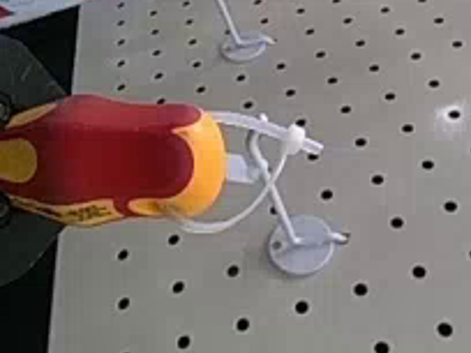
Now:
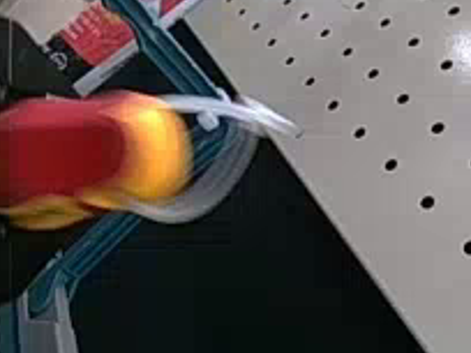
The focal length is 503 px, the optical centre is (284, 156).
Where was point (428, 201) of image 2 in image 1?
[127, 254]
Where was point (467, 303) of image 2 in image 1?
[93, 344]
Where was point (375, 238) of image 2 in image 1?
[74, 267]
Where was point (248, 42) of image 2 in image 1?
[106, 54]
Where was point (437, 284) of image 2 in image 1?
[85, 322]
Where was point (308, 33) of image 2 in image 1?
[148, 69]
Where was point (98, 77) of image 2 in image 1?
out of view
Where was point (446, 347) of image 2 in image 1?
out of view
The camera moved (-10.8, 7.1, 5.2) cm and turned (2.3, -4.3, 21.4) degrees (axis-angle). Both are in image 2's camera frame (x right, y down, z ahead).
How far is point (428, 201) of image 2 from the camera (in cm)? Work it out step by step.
Same point in image 1: (127, 254)
Lens distortion: small
Without the rotation = (127, 254) rotated by (-2.3, 4.3, -21.4) degrees = (215, 316)
Parallax in x = 215 - 428 = -213 px
Pixels from centre = 215 - 284 = -69 px
Depth = (focal length × move right - pixels from centre × move ahead) / parallax = (503 × (-10.8) - (-69) × 5.2) / (-213) = (-5432.4 - (-358.8)) / (-213) = -5073.6 / (-213) = 23.8 cm
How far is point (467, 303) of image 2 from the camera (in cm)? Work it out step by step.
Same point in image 1: (93, 344)
Lens distortion: small
Without the rotation = (93, 344) rotated by (-2.3, 4.3, -21.4) degrees = (216, 413)
Parallax in x = 216 - 467 = -251 px
Pixels from centre = 216 - 284 = -68 px
Depth = (focal length × move right - pixels from centre × move ahead) / parallax = (503 × (-10.8) - (-68) × 5.2) / (-251) = (-5432.4 - (-353.6)) / (-251) = -5078.8 / (-251) = 20.2 cm
